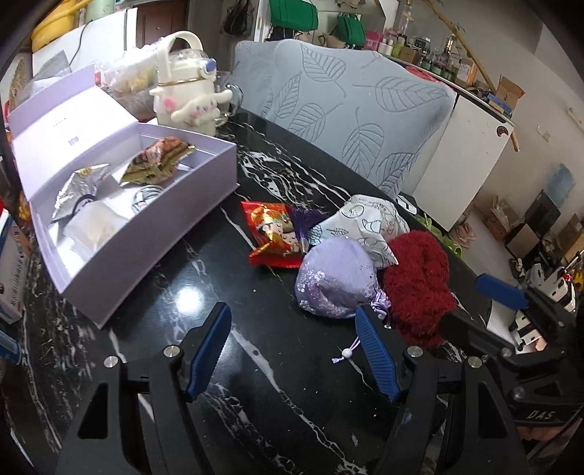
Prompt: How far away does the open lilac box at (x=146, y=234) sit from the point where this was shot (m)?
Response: The distance between the lens and the open lilac box at (x=146, y=234) is 0.157 m.

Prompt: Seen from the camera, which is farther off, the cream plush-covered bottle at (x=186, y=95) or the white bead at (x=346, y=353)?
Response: Of the pair the cream plush-covered bottle at (x=186, y=95) and the white bead at (x=346, y=353), the one farther out is the cream plush-covered bottle.

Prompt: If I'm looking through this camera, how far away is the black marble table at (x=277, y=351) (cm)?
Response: The camera is separated from the black marble table at (x=277, y=351) by 15.2 cm.

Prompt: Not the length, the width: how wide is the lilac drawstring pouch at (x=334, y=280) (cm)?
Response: For the lilac drawstring pouch at (x=334, y=280), the width is 6.0 cm.

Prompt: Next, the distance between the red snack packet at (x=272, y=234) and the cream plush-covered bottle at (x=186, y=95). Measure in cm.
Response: The Euclidean distance from the red snack packet at (x=272, y=234) to the cream plush-covered bottle at (x=186, y=95) measures 23.3 cm.

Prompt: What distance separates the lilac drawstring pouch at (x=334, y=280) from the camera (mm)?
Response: Along the camera's viewing axis, the lilac drawstring pouch at (x=334, y=280) is 153 mm out.

